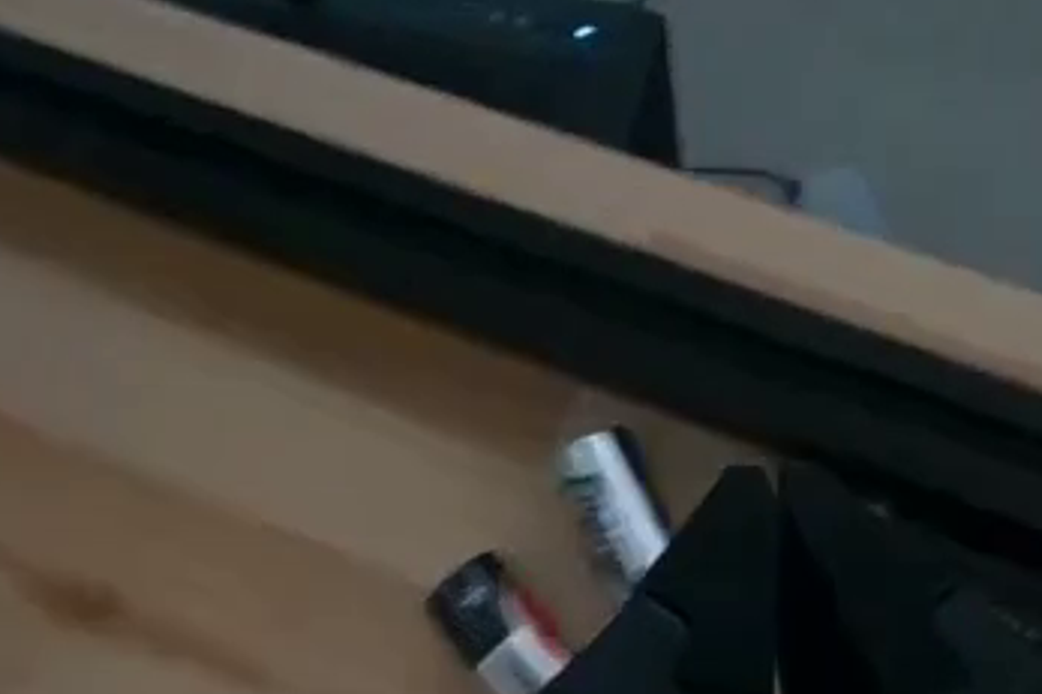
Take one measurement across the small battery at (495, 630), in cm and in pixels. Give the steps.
Physical span ≈ 1.3 cm
Opposite edges: (466, 657), (531, 599)
Span in the image = sqrt((531 - 466)^2 + (657 - 599)^2) = 87 px
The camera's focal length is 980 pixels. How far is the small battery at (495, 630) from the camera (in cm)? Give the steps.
Distance from the camera = focal length * physical span / span in the image = 980 * 1.3 / 87 = 14.6 cm
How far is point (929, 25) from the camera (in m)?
1.125
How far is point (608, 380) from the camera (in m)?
0.160
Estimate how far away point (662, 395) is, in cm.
15.5
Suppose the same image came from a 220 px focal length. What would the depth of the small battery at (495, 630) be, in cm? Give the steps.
Distance from the camera = focal length * physical span / span in the image = 220 * 1.3 / 87 = 3.3 cm
